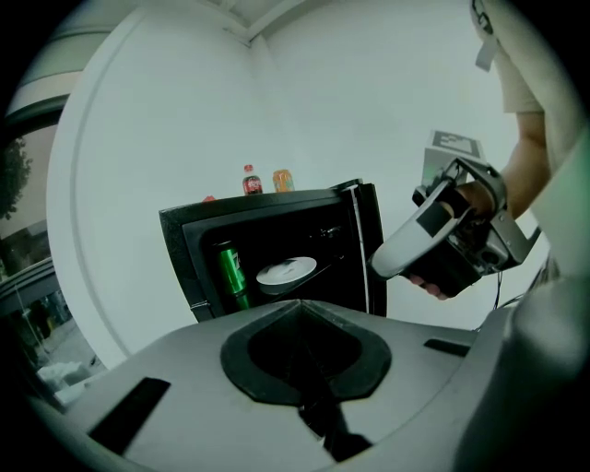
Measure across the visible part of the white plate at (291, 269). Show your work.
Physical span ≈ 14.1 cm
Edges: (258, 281), (315, 262)
Span in the image = √((315 - 258)² + (281 - 262)²) = 60 px
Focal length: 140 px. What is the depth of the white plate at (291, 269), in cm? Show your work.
Depth = focal length · physical span / span in the image = 140 · 14.1 / 60 = 32.9 cm
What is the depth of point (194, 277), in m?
0.12
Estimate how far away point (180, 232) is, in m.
0.12
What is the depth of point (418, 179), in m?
0.48
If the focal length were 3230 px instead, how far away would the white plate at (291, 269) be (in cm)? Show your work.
Depth = focal length · physical span / span in the image = 3230 · 14.1 / 60 = 759.0 cm
